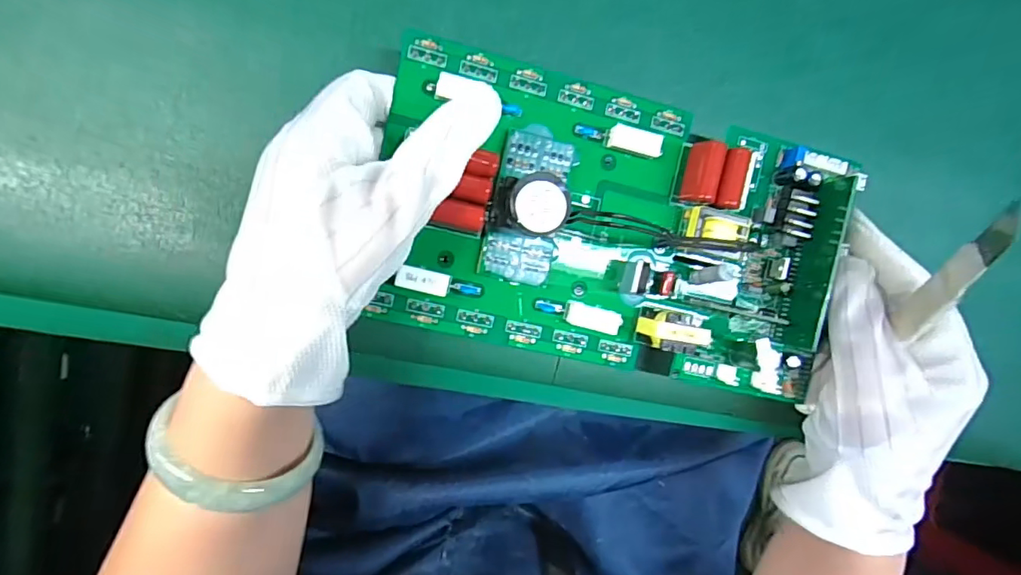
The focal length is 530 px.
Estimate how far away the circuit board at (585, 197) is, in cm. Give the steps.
Opposite edges: (381, 144), (845, 247)
Physical size ≈ 21.1 cm
Apparent size = √((845 - 381)² + (247 - 144)²) = 475 px
Distance = focal length × physical size / apparent size = 530 × 21.1 / 475 = 23.5 cm
